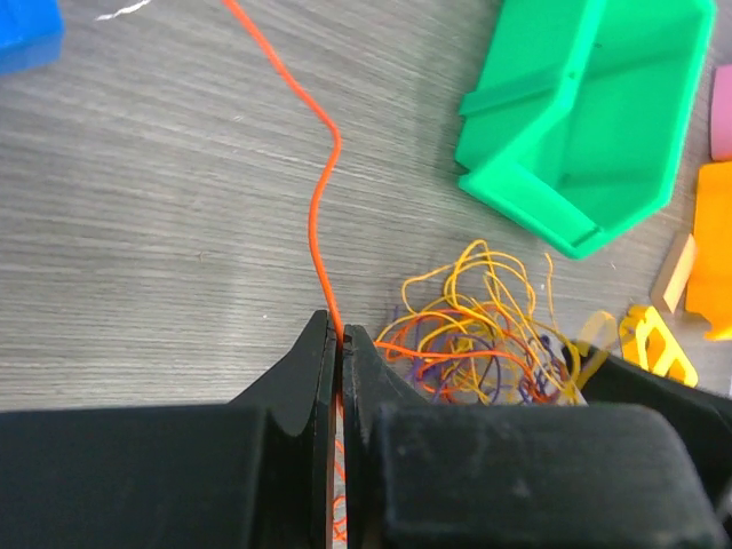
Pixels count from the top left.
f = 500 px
Of the surface at 233,117 and the surface at 384,77, which sits deeper in the scene? Reply in plain English.
Answer:
Of the surface at 233,117 and the surface at 384,77, the more distant from the viewpoint is the surface at 384,77.
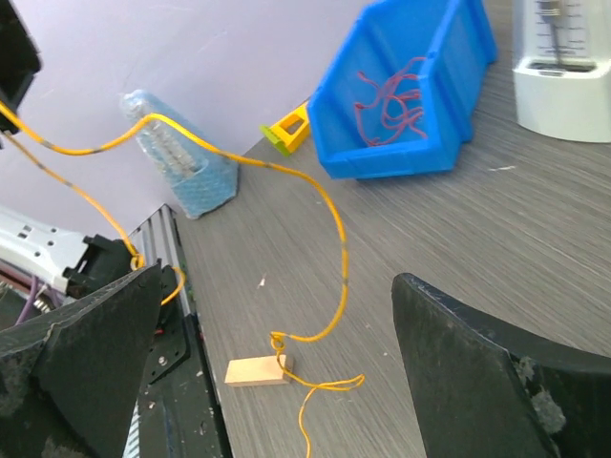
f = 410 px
Of the surface at 558,245 and the surface at 76,400, which sits deeper in the scene? Reply in plain English.
Answer:
Of the surface at 558,245 and the surface at 76,400, the more distant from the viewpoint is the surface at 558,245.
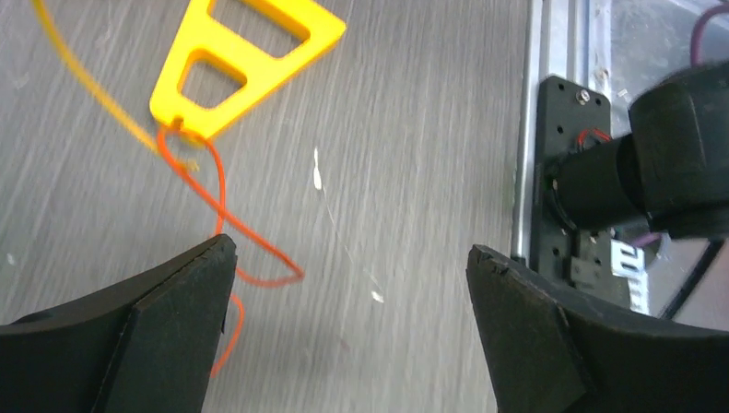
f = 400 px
Of the surface at 593,204 and the surface at 217,210, which sits deeper in the scene? Reply in plain English.
Answer:
Of the surface at 593,204 and the surface at 217,210, the more distant from the viewpoint is the surface at 593,204.
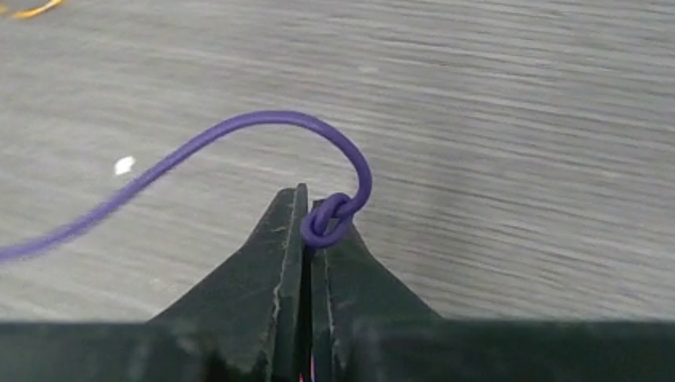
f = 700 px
Of the surface at 234,5 and the surface at 621,206, which sits deeper in the scene? Reply in plain English.
Answer:
Of the surface at 234,5 and the surface at 621,206, the more distant from the viewpoint is the surface at 234,5.
